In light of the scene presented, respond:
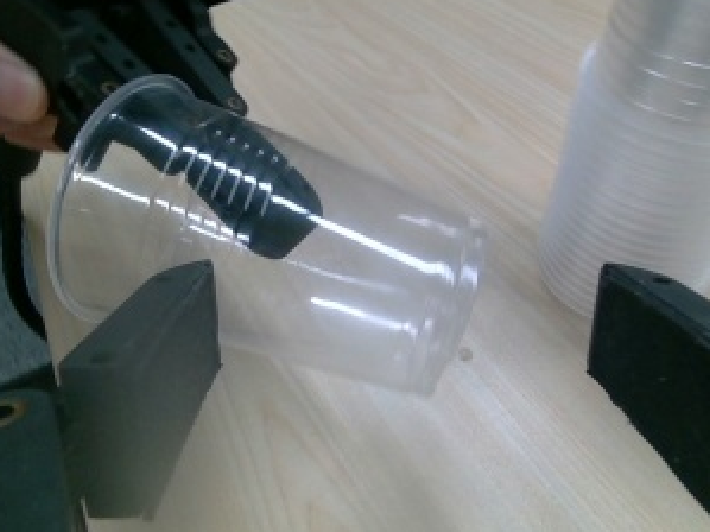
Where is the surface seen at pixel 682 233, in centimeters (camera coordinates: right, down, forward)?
(11.0, -1.1, 17.1)

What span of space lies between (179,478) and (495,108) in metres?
0.268

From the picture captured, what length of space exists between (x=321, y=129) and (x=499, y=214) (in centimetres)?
12.9

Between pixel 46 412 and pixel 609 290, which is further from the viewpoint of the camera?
pixel 609 290

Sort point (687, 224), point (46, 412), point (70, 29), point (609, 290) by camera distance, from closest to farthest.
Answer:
point (46, 412) < point (609, 290) < point (70, 29) < point (687, 224)

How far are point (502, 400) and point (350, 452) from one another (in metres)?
0.061

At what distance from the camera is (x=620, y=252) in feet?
0.600

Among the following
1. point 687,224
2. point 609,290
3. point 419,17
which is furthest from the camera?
point 419,17

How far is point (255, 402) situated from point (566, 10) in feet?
1.230

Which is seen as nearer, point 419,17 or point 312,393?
point 312,393

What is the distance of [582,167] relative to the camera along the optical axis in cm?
18.1

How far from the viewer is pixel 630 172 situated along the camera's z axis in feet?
0.535

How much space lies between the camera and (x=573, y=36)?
0.368 m

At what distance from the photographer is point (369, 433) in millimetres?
194

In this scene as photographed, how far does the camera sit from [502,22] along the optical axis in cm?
39.1

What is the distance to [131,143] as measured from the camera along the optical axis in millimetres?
133

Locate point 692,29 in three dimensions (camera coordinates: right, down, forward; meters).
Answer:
(0.088, -0.062, 0.132)

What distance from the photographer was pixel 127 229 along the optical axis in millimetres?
138

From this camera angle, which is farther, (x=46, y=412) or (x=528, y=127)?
(x=528, y=127)

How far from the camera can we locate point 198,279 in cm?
8.7

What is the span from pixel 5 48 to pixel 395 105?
0.231 meters

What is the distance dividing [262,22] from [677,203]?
0.376 metres

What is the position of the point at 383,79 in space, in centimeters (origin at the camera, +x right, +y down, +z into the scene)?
(2.0, -12.9, 35.5)
